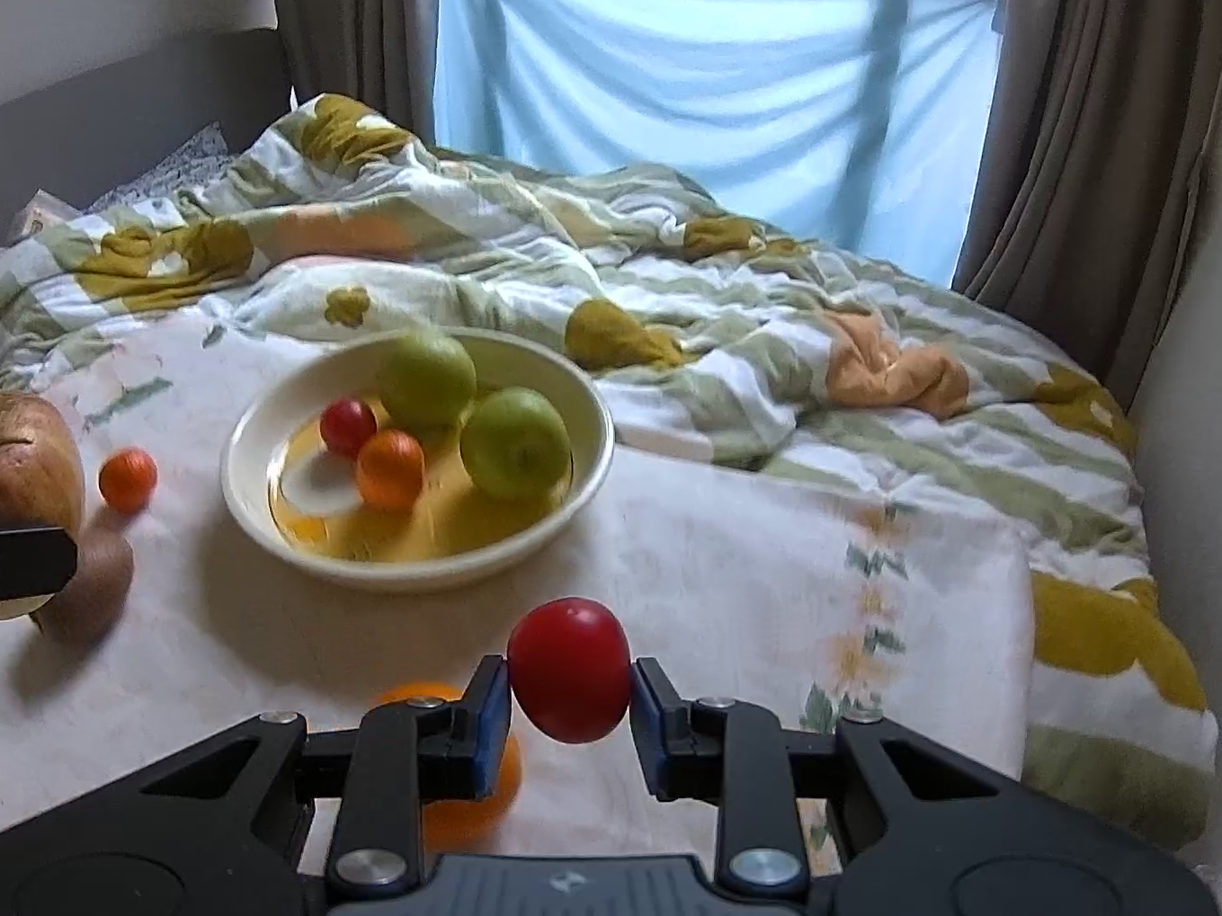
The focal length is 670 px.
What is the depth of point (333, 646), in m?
0.268
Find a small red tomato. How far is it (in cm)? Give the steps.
Position in the image: (567, 657)
Edge pixels: (568, 598), (568, 742)
Size in pixels = 742 - 598 = 144 px
Physical size: about 3.0 cm
Distance from the camera = focal length * physical size / size in pixels = 670 * 3.0 / 144 = 14.0 cm
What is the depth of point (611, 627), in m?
0.136
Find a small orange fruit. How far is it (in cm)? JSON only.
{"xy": [129, 475], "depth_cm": 30.7}
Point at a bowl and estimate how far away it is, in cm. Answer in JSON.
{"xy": [508, 360], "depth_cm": 39.0}
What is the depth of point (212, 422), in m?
0.379
